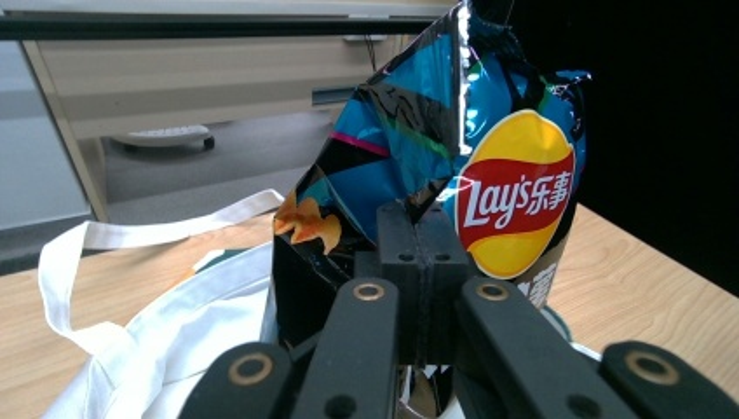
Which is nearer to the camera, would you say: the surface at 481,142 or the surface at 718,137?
the surface at 481,142
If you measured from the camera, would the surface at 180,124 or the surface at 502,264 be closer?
the surface at 502,264
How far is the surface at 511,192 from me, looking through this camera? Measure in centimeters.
roughly 12.1 centimeters
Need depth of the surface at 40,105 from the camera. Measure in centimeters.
roughly 104.4 centimeters
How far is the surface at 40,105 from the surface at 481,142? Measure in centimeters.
roughly 135.9 centimeters
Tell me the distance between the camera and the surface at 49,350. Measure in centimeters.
roughly 30.5 centimeters
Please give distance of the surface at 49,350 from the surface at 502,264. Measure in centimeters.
roughly 36.4 centimeters
